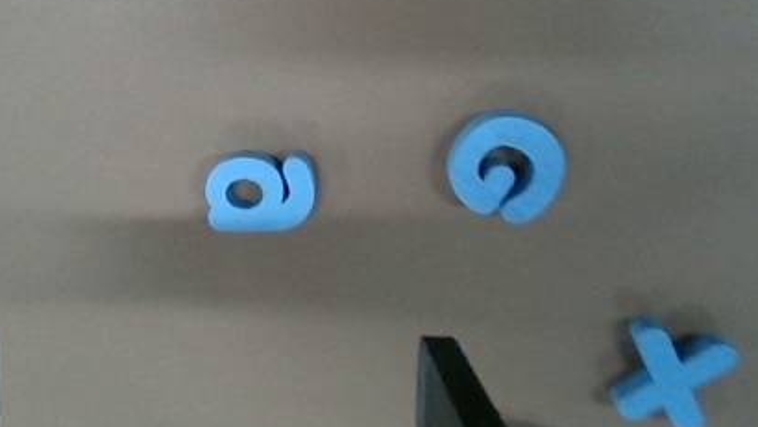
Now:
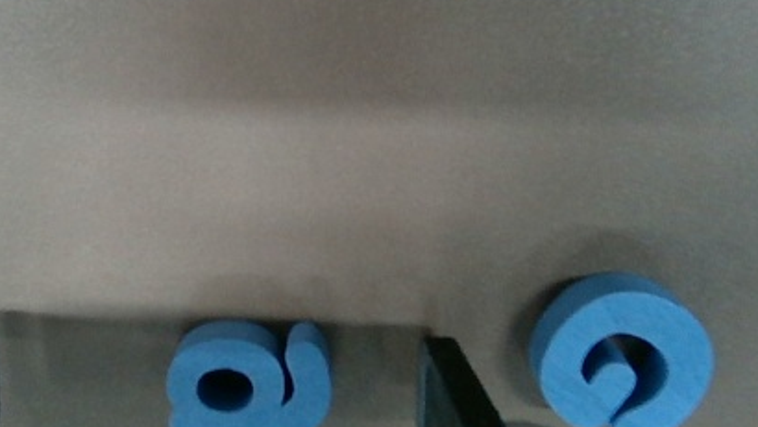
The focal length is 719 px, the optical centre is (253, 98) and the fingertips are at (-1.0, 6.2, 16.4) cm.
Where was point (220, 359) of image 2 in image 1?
[241, 173]
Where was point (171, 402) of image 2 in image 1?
[209, 203]
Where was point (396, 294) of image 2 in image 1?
[356, 128]
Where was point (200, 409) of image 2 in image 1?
[228, 208]
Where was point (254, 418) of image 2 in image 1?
[264, 212]
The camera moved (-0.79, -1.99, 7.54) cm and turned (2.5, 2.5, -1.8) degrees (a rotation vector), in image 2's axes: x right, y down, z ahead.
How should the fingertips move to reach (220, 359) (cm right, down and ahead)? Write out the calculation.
Match in image 1: (241, 173)
Lens distortion: small
With the camera's turn undone = (241, 173) rotated by (-2.5, -2.5, 1.8) degrees = (207, 204)
Disparity in y = 204 - 359 = -155 px
Pixels from centre = 204 - 98 = 106 px
Depth = (focal length * move down - pixels from centre * move ahead) / disparity = (719 * (-1.99) - 106 * 7.54) / (-155) = (-1430.81 - 799.24) / (-155) = -2230.05 / (-155) = 14.4 cm
Right of the camera = (x - centre x) * depth / focal length = (220 - 253) * 14.4 / 719 = -0.7 cm
Down from the camera = (y - centre y) * depth / focal length = (359 - 98) * 14.4 / 719 = 5.2 cm
Offset = (right, down, depth) - fingertips = (-0.7, 5.2, 14.4) - (-1.0, 6.2, 16.4) = (0.3, -1.0, -2.0) cm
If I closed now, would that point be between the fingertips? maybe
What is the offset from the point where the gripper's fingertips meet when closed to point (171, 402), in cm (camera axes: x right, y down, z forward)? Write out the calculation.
Match in image 1: (209, 203)
Lens distortion: small
With the camera's turn undone = (209, 203) rotated by (-2.5, -2.5, 1.8) degrees = (173, 234)
Disparity in y = 234 - 402 = -168 px
Pixels from centre = 234 - 98 = 136 px
Depth = (focal length * move down - pixels from centre * move ahead) / disparity = (719 * (-1.99) - 136 * 7.54) / (-168) = (-1430.81 - 1025.44) / (-168) = -2456.25 / (-168) = 14.6 cm
Right of the camera = (x - centre x) * depth / focal length = (171 - 253) * 14.6 / 719 = -1.7 cm
Down from the camera = (y - centre y) * depth / focal length = (402 - 98) * 14.6 / 719 = 6.2 cm
Offset = (right, down, depth) - fingertips = (-1.7, 6.2, 14.6) - (-1.0, 6.2, 16.4) = (-0.7, 0.0, -1.8) cm
If I closed now, would that point be between the fingertips? yes
